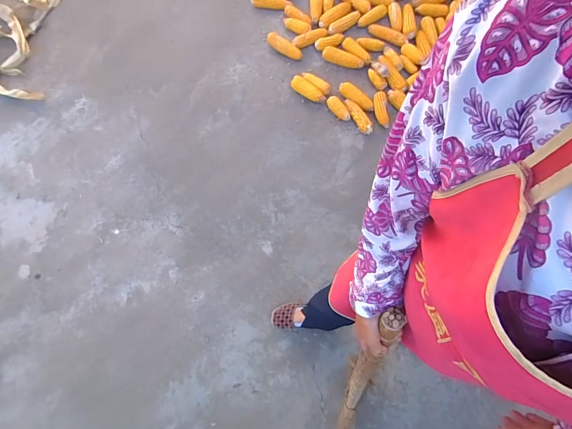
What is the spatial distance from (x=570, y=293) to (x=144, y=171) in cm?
146.6

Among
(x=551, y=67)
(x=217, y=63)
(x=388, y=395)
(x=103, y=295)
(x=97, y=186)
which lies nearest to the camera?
(x=551, y=67)

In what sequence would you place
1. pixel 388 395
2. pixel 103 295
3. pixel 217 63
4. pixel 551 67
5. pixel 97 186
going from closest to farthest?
pixel 551 67 < pixel 388 395 < pixel 103 295 < pixel 97 186 < pixel 217 63

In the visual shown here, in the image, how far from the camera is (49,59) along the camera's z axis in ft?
5.337

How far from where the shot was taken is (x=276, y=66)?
162.6 centimetres

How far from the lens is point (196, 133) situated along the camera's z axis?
1.476 meters

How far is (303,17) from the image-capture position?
1678 mm

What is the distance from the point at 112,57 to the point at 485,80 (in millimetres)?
1855

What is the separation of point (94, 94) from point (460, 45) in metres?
1.760

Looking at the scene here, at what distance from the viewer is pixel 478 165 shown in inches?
9.04

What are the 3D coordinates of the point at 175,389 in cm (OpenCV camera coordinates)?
(-38.4, 60.7, 114.4)

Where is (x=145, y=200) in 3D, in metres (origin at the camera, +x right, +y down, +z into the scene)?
(-0.587, -0.058, 1.381)

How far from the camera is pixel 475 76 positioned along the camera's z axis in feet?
0.672

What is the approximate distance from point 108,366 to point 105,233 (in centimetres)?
50.2

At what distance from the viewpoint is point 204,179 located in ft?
4.635

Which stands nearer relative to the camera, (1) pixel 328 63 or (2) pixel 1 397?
(2) pixel 1 397

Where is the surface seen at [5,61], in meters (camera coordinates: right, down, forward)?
(-1.398, -0.762, 1.643)

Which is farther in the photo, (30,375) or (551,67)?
(30,375)

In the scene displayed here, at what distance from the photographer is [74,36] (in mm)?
1606

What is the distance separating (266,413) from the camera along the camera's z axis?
110.5 cm

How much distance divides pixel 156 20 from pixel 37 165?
911 mm

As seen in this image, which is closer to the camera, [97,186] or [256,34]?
[97,186]

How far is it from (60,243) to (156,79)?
87.4 cm
